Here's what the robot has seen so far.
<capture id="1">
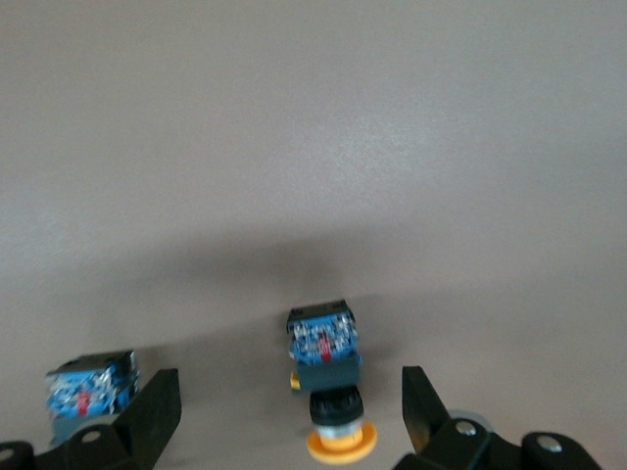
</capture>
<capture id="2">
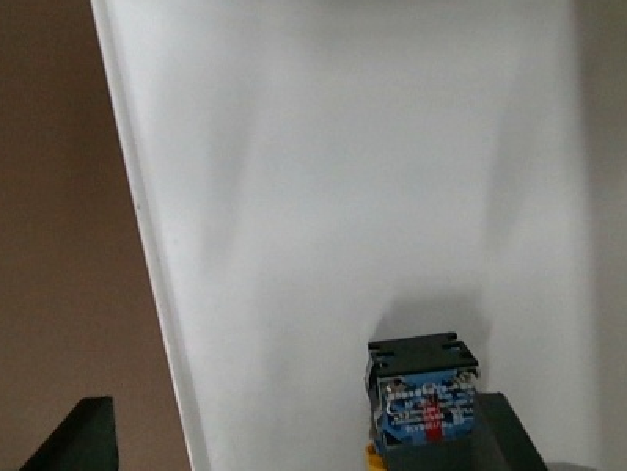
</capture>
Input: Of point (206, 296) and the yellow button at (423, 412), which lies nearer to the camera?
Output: Should be the yellow button at (423, 412).
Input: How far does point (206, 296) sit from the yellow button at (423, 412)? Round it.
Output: About 11 cm.
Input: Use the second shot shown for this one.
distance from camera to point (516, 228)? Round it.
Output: It's about 26 cm away.
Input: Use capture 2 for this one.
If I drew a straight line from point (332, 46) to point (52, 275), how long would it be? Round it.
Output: Around 22 cm.
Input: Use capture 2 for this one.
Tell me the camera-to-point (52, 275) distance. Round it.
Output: 36 cm.
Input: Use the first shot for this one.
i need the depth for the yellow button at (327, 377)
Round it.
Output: Its depth is about 20 cm.
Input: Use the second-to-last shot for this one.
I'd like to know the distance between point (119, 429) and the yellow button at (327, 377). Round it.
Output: That's roughly 11 cm.
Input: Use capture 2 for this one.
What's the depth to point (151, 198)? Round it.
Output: Close to 26 cm.
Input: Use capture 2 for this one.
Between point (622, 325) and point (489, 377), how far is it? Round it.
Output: About 6 cm apart.
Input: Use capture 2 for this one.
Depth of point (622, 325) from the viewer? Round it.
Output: I'd say 25 cm.
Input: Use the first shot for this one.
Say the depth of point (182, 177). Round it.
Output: 22 cm or so.
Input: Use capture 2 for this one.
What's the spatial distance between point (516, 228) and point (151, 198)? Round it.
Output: The distance is about 16 cm.
